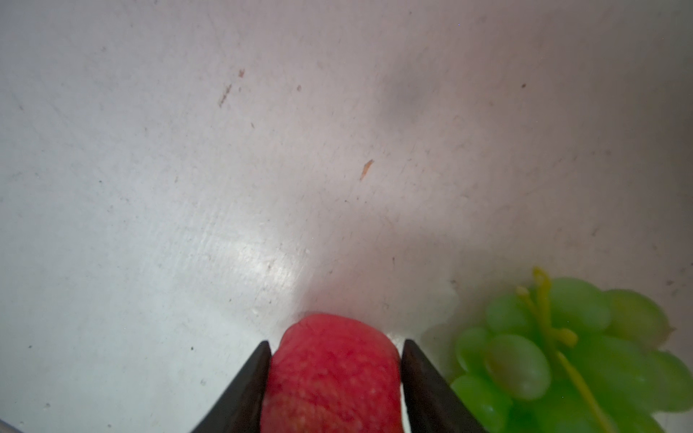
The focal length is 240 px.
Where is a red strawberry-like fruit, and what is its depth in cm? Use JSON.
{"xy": [347, 400], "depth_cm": 7.1}
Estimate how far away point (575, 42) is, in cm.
9.3
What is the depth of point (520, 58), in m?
0.10
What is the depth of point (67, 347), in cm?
13.0
